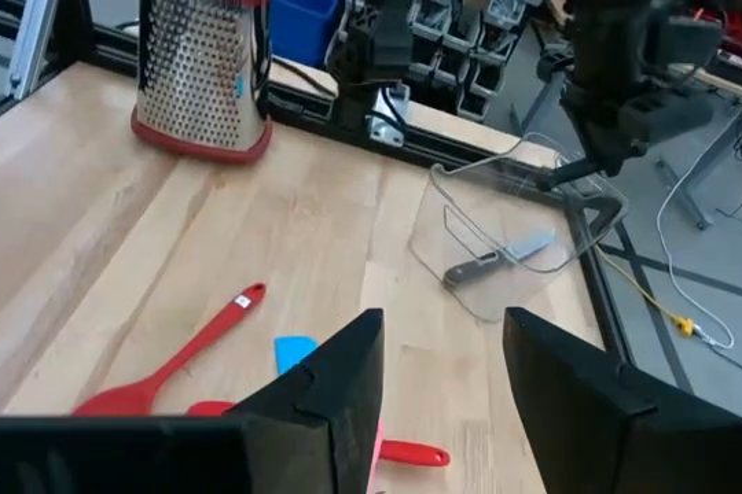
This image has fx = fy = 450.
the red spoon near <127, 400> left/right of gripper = left
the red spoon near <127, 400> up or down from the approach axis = down
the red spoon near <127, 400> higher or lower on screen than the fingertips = lower
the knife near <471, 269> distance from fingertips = 42.3 cm
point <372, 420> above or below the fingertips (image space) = below
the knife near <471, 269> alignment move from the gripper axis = right by 7.4 cm, then down by 14.9 cm
